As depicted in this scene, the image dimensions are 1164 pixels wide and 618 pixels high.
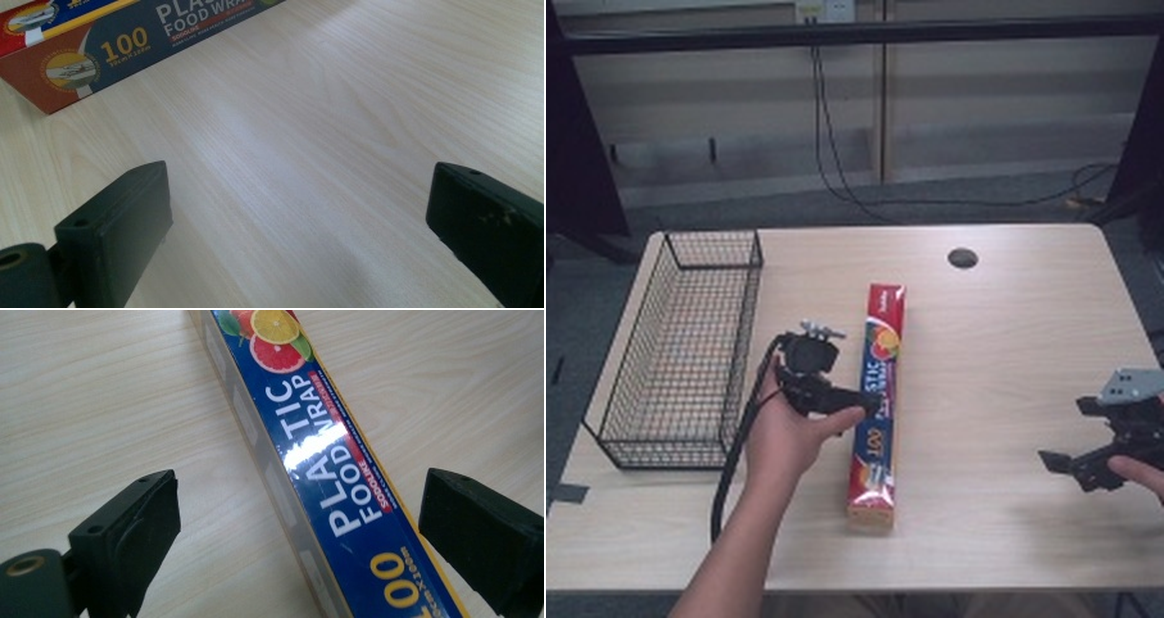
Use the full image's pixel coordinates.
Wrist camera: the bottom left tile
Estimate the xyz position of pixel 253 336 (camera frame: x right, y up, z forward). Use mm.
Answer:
(-11, 73, 158)

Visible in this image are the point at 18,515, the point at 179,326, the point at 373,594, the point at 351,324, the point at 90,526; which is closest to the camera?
the point at 90,526

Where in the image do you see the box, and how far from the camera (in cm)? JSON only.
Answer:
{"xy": [321, 438], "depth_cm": 14.0}

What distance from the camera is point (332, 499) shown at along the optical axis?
0.426 ft

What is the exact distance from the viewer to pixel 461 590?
0.184 metres

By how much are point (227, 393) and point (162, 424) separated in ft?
0.163

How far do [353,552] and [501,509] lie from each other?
6.5 cm

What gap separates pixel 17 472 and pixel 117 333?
0.117 metres

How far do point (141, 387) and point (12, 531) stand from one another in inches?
4.42

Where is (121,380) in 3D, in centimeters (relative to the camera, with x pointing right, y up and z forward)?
(-10.6, 5.9, 19.4)

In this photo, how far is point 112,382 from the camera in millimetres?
192

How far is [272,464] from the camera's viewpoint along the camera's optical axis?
15.0 centimetres

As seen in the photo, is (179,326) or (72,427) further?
(179,326)

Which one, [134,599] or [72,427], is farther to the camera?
[72,427]

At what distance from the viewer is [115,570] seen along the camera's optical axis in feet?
0.202

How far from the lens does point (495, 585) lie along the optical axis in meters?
0.068

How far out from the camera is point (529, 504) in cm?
21.9

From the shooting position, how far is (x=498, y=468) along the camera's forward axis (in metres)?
0.226
